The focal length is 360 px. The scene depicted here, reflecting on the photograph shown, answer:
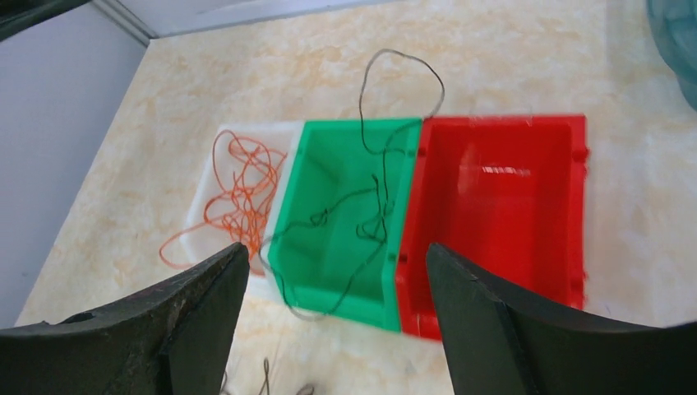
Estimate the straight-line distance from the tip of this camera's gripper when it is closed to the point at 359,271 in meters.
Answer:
0.221

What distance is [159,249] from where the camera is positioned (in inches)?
19.68

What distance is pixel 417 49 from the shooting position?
0.434 m

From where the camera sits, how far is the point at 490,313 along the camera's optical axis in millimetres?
88

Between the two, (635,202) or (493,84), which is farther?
(493,84)

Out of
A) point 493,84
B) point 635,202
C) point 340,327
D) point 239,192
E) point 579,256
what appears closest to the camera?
point 579,256

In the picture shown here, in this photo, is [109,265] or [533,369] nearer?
[533,369]

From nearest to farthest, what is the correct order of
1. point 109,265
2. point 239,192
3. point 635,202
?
point 635,202 < point 239,192 < point 109,265

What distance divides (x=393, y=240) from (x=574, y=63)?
0.262 m

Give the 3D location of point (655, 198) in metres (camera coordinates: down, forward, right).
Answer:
(-0.001, 0.283, 0.247)

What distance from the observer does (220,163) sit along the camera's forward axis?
404mm

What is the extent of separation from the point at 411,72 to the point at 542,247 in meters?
0.249

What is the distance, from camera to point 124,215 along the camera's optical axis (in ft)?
1.841

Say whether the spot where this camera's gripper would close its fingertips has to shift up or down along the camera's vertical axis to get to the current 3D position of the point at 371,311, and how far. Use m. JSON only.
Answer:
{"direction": "down", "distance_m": 0.075}

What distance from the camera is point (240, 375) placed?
0.381 m

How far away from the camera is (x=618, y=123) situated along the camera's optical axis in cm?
31.4

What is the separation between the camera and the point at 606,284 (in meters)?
0.277

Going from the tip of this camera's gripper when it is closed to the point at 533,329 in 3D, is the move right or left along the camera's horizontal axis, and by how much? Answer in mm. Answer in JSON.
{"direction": "right", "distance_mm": 40}

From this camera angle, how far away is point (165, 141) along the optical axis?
1.915ft

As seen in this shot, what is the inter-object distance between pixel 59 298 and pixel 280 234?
1.566 ft

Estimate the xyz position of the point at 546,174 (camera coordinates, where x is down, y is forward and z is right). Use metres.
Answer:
(-0.022, 0.305, 0.171)

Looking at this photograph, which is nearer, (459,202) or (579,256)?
(579,256)

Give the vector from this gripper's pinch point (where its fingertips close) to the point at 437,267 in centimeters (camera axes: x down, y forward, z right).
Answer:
(0.5, -1.5, 3.8)

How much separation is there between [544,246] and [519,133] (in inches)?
3.73

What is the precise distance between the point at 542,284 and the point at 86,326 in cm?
30.6

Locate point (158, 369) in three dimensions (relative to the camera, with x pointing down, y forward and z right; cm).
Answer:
(3.7, 7.6, -4.1)

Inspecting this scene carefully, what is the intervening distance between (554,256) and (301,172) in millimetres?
224
